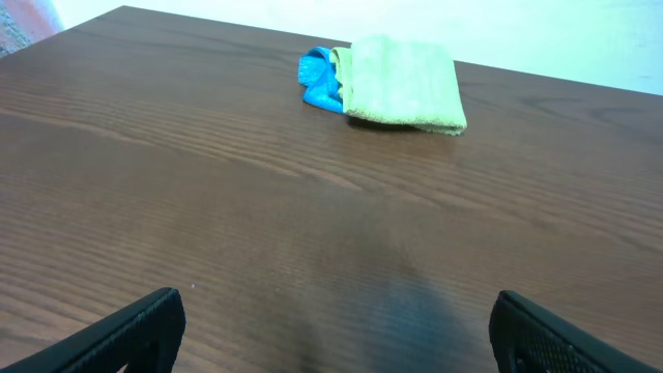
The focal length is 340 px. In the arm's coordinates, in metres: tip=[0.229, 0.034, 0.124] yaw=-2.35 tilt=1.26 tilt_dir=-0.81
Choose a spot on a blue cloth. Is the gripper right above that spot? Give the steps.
Blue cloth: pixel (319, 81)
Where the gripper would land: below the picture
Error right in the picture ≈ -0.010 m
Error up in the picture ≈ 0.346 m
Picture right, in the arm's axes = (cos(yaw), sin(yaw)) = (cos(-2.35), sin(-2.35)) = (-0.703, -0.711)
Picture up, in the arm's axes = (-sin(yaw), cos(yaw)) = (0.711, -0.703)
Move = error right * picture right + error up * picture up = -0.010 * (-0.703, -0.711) + 0.346 * (0.711, -0.703) = (0.253, -0.236) m
Goal = tip + move = (0.229, 0.034) + (0.253, -0.236) = (0.482, -0.202) m
Length of the move = sqrt(0.253^2 + (-0.236)^2) = 0.346 m
Lined up (within 0.02 m)? 0.346 >= 0.02, so no
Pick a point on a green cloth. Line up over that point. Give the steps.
Green cloth: pixel (404, 83)
Where the gripper would land: below the picture
Error right in the picture ≈ 0.086 m
Error up in the picture ≈ 0.310 m
Picture right, in the arm's axes = (cos(yaw), sin(yaw)) = (cos(-2.35), sin(-2.35)) = (-0.703, -0.711)
Picture up, in the arm's axes = (-sin(yaw), cos(yaw)) = (0.711, -0.703)
Move = error right * picture right + error up * picture up = 0.086 * (-0.703, -0.711) + 0.310 * (0.711, -0.703) = (0.160, -0.279) m
Goal = tip + move = (0.229, 0.034) + (0.160, -0.279) = (0.389, -0.245) m
Length of the move = sqrt(0.160^2 + (-0.279)^2) = 0.322 m
Lined up before moving (within 0.02 m)? 0.322 >= 0.02, so no
